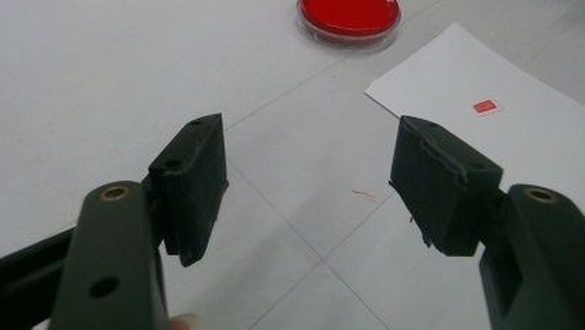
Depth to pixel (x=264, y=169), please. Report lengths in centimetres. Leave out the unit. 16.6
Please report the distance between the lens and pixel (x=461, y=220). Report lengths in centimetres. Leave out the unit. 8.1
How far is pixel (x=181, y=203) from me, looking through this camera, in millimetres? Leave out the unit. 79
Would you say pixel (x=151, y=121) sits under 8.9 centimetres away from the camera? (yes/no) No
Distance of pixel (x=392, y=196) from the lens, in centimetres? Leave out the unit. 16.0
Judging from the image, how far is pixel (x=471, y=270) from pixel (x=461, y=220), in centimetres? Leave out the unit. 7.8
